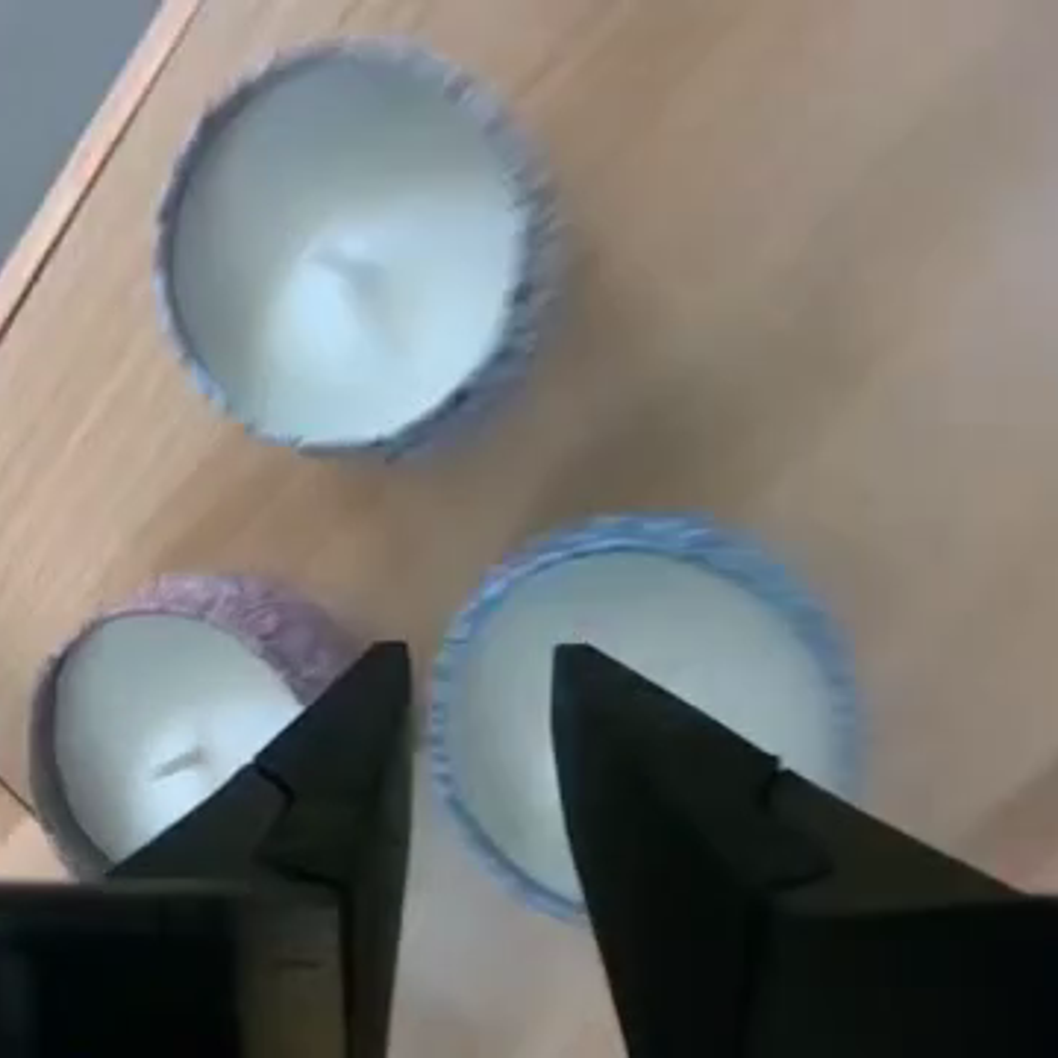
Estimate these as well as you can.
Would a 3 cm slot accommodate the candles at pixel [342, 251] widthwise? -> No.
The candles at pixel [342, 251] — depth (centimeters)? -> 14.4 cm.
